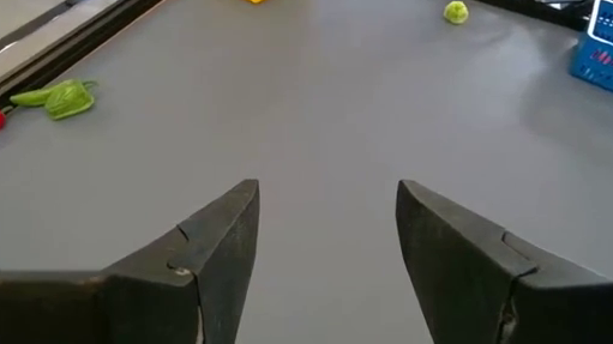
The gripper should back off from the green vegetable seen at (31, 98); which way should it move sideways?
(a) right
(b) left
Answer: (a)
If the gripper wants to line up with the green pepper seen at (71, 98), which way should it move laterally?
(a) left
(b) right
Answer: (a)
